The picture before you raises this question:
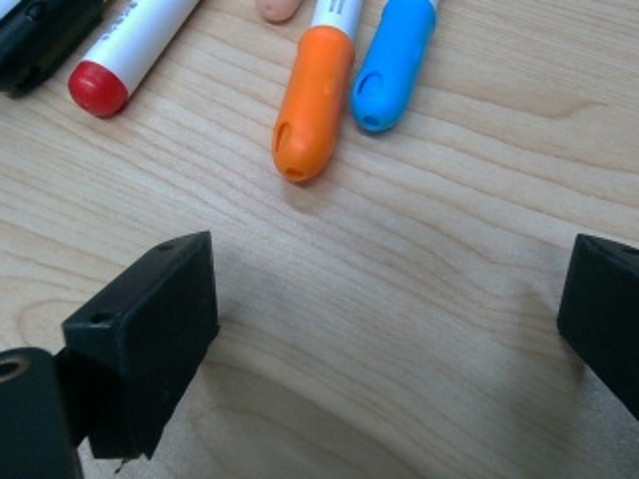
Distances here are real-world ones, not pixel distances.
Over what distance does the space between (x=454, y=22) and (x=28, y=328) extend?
15.7 cm

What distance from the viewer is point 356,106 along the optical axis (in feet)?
0.389

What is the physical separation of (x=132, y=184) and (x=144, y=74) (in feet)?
0.128

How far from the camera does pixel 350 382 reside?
3.81 inches

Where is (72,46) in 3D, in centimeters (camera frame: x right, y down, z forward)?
(-8.2, -6.4, 14.9)

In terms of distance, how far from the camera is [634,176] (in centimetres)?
11.6

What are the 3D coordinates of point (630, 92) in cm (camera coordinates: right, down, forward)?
(9.8, -4.6, 13.0)

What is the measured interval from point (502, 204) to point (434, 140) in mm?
27

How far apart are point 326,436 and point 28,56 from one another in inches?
5.44

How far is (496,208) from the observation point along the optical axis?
114 millimetres

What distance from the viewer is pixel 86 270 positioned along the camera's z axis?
0.114m

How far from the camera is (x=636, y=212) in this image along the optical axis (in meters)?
0.111

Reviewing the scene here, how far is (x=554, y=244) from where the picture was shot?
10.8 centimetres

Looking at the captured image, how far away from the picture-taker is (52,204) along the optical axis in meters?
0.123

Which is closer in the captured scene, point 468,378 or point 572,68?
point 468,378

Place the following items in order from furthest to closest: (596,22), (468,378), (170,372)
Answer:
(596,22) > (468,378) > (170,372)

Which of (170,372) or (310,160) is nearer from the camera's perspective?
(170,372)

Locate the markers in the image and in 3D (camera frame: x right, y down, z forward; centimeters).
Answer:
(310, 94), at (-0.2, -3.8, 11.4)
